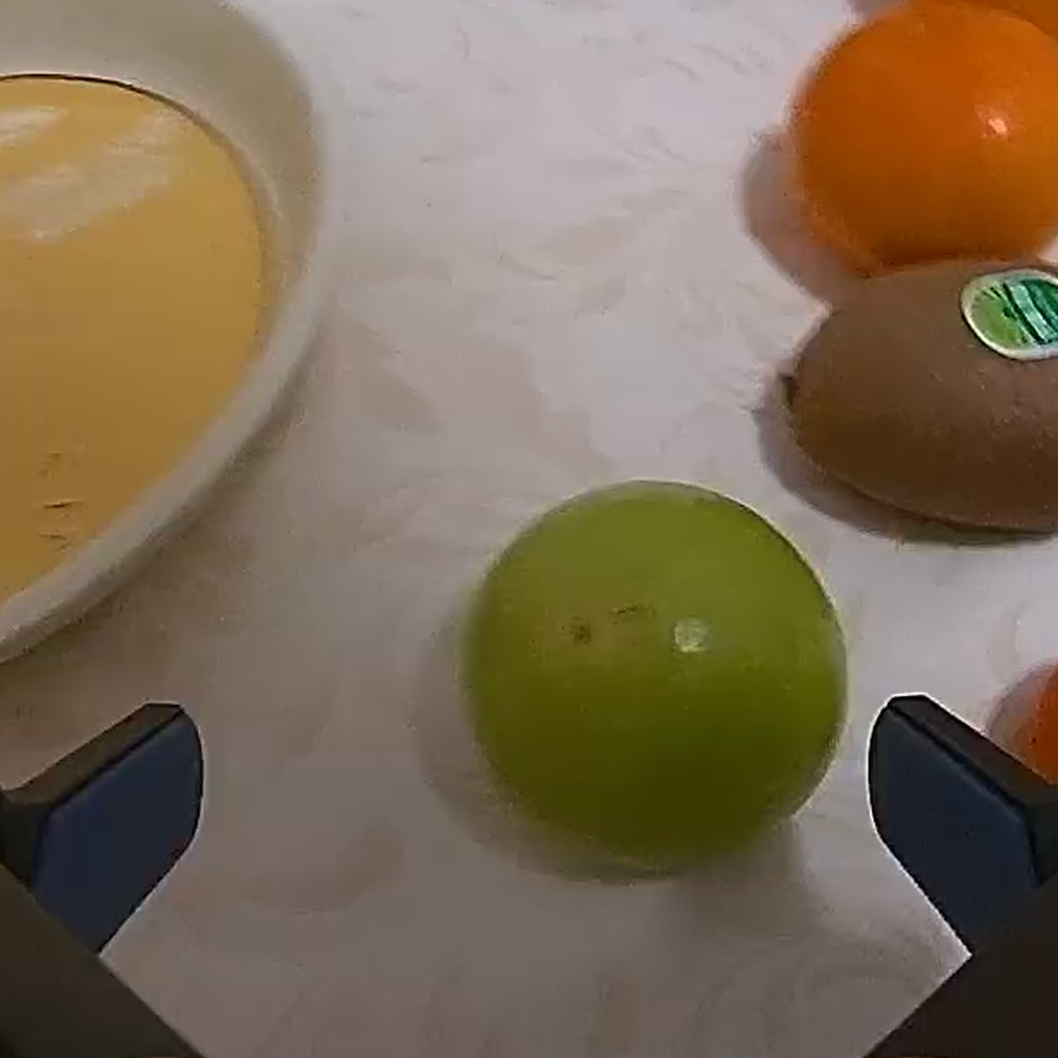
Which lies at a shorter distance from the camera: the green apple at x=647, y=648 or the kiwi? the green apple
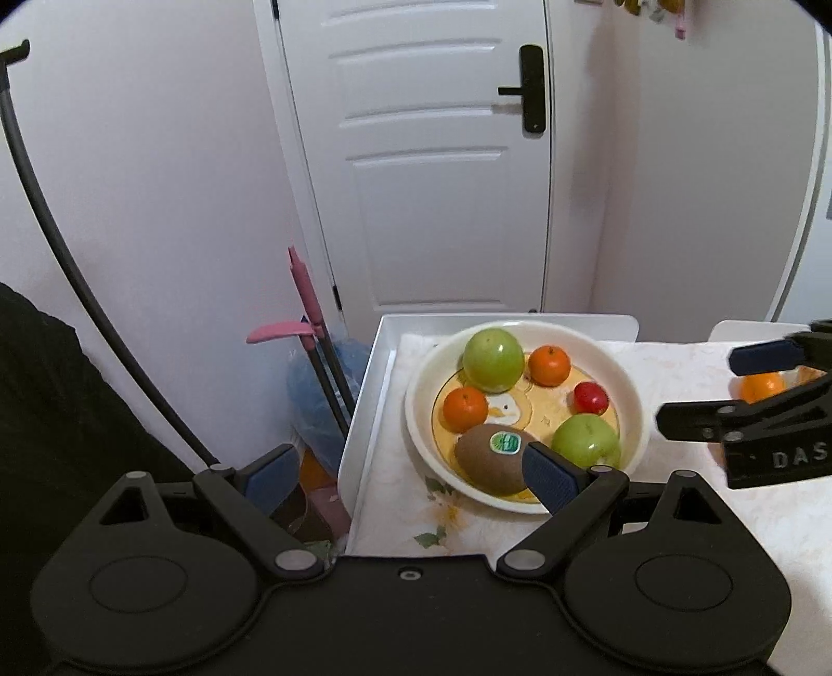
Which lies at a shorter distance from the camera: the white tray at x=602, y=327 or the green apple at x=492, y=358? the green apple
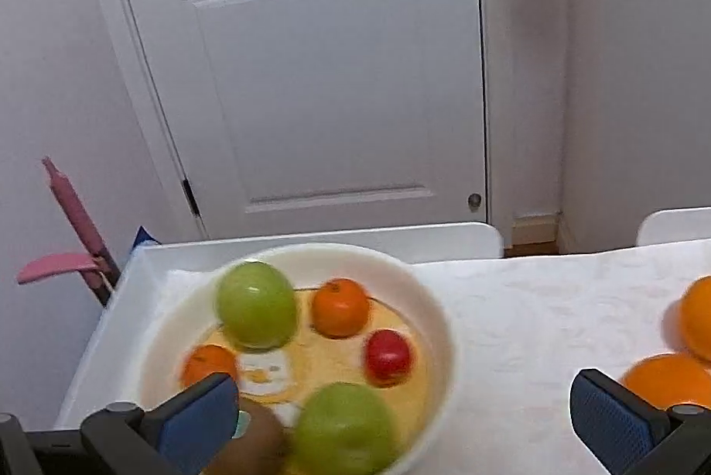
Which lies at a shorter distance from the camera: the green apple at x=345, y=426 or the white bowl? the green apple
